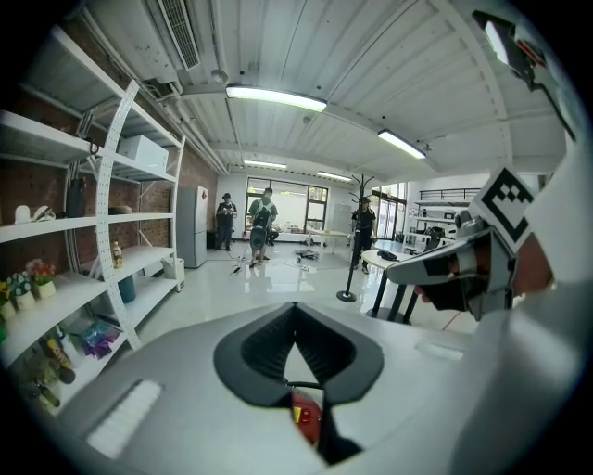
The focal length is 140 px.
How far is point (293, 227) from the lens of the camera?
16.199 ft

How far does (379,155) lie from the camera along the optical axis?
8.593 feet

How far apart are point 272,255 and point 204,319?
2329mm

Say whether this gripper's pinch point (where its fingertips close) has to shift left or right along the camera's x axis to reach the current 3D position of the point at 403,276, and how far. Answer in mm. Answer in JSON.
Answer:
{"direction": "right", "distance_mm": 107}

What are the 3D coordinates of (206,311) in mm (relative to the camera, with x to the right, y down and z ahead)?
(-871, 702, 1129)

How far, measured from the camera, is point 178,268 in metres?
1.31

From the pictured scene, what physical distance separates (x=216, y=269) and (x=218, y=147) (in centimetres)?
264.4

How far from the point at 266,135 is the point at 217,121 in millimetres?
969

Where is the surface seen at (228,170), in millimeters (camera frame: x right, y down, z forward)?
(-2248, -2247, 4105)

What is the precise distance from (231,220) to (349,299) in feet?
9.95

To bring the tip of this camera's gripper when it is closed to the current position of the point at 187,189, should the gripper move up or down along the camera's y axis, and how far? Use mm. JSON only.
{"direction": "up", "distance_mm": 796}

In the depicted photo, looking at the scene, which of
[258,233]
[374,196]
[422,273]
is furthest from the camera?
[374,196]

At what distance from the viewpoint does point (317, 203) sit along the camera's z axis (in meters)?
4.82

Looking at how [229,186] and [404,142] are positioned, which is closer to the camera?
[404,142]

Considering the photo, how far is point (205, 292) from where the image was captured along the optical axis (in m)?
1.43

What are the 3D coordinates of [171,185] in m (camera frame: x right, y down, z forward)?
(-1.995, -0.853, 1.732)

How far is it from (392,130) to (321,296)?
2.76m

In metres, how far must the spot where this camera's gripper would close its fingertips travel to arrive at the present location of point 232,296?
1.67

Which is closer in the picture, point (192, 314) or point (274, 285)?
point (192, 314)

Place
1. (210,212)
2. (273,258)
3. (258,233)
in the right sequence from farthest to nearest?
(210,212)
(273,258)
(258,233)

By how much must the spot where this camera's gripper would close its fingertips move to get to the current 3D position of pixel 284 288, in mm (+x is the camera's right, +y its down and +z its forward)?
(-166, 615, 1714)

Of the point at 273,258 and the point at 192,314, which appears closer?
the point at 192,314

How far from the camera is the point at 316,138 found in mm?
2422

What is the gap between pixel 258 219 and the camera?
265.9 centimetres

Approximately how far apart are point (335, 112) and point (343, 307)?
7.951ft

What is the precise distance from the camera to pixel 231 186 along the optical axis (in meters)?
4.26

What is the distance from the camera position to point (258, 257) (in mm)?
2780
